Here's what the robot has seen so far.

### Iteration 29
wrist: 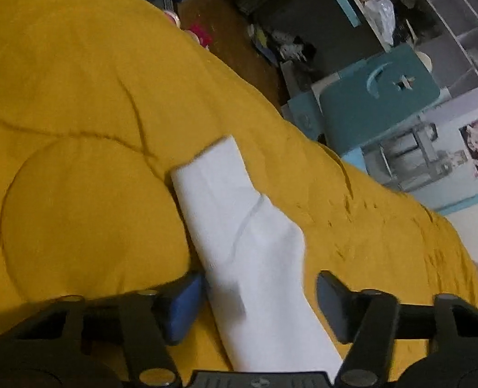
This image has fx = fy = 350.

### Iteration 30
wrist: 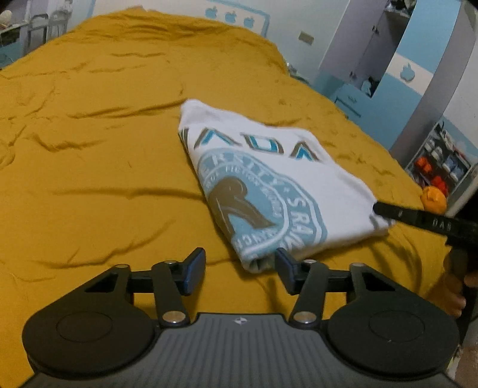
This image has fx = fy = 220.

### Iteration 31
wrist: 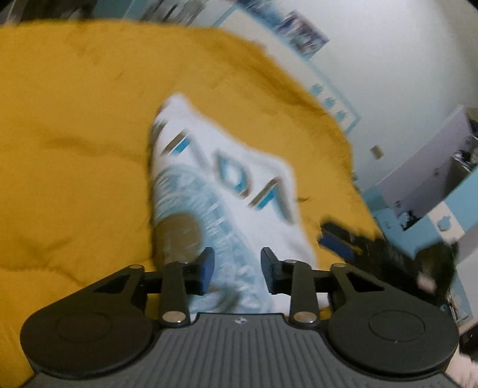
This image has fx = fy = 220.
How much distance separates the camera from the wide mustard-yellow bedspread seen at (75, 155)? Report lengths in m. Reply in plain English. About 0.16 m.
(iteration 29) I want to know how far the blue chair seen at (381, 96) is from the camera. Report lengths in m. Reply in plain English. Depth: 1.05 m.
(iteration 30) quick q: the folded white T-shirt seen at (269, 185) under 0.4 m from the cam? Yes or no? yes
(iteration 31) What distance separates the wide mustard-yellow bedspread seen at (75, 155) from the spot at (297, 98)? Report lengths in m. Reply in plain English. Close to 1.63 m.
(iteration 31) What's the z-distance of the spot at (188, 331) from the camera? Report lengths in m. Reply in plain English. Roughly 0.05 m.
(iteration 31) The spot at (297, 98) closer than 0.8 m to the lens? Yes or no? no
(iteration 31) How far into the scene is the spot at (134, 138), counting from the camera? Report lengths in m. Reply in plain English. Maybe 0.25 m.
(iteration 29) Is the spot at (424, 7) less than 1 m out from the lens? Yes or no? no
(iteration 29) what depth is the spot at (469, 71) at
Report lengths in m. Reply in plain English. The camera is 1.61 m from the spot at (469, 71).
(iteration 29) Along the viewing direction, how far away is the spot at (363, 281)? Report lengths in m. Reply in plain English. Estimated at 0.44 m.
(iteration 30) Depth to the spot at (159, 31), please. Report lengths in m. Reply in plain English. Close to 1.09 m.
